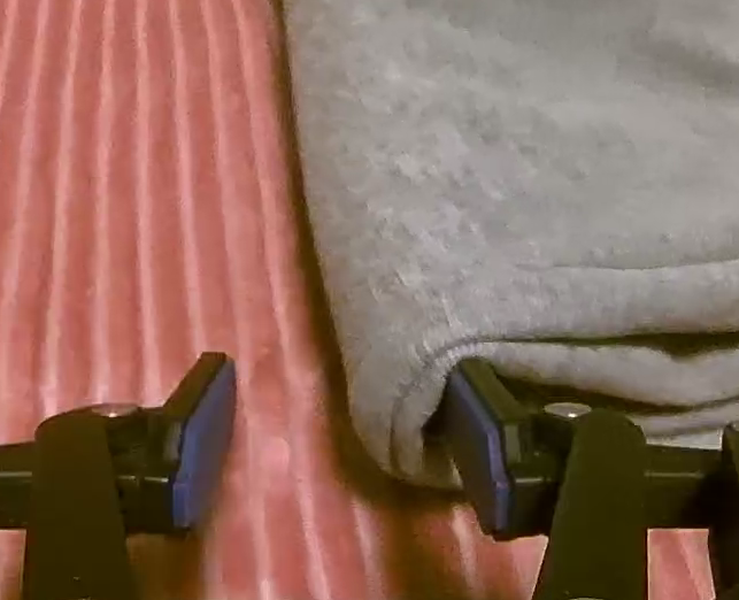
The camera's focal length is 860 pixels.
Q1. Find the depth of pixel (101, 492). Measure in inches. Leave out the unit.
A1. 3.4

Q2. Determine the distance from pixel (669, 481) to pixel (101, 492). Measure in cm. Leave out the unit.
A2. 6.3

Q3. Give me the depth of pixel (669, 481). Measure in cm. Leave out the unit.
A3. 9.5

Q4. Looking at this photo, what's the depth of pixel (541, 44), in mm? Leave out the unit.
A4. 236

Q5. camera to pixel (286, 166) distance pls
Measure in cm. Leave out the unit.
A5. 25.8

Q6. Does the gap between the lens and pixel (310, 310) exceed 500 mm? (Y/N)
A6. N

